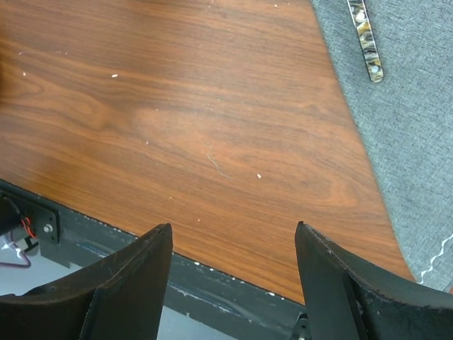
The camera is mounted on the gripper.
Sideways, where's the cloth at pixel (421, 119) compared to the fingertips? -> 174 millimeters to the right
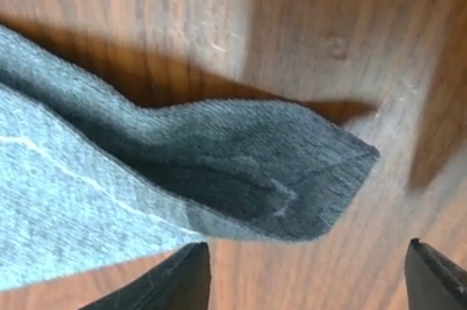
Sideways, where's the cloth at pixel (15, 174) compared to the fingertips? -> 89 millimeters to the left
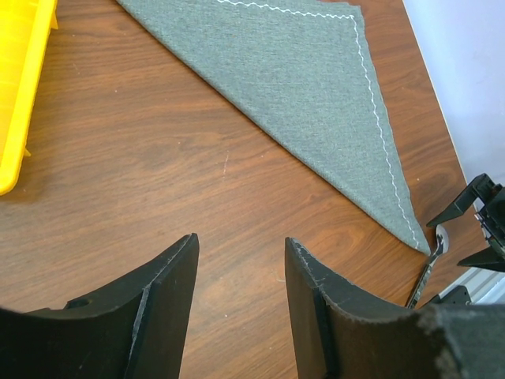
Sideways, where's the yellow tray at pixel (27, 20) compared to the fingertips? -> 242 millimeters to the left
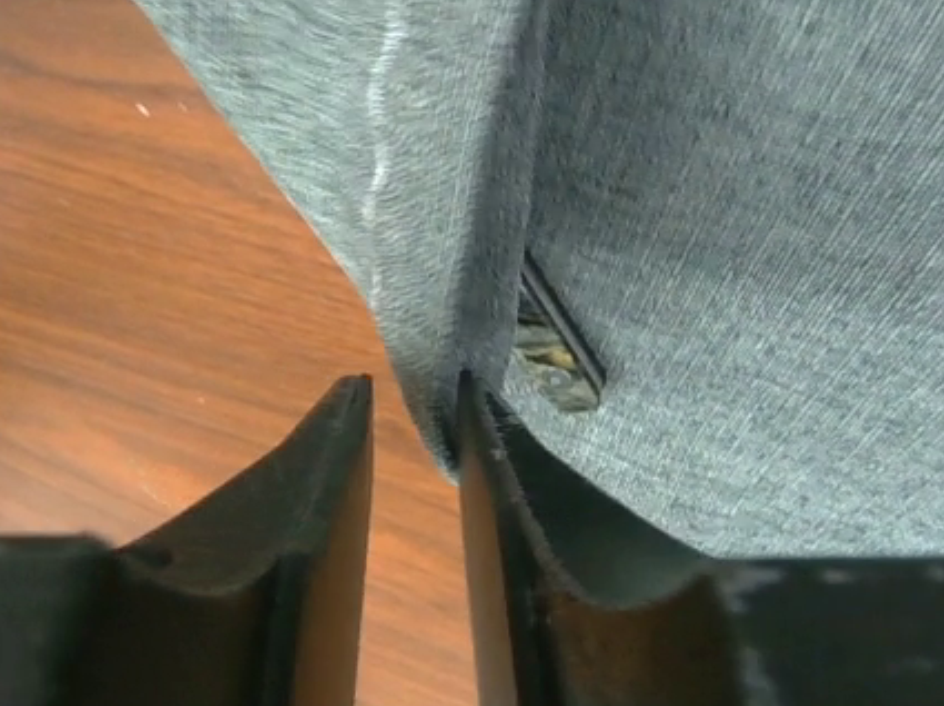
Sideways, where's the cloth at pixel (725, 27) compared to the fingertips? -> 47 millimeters to the right
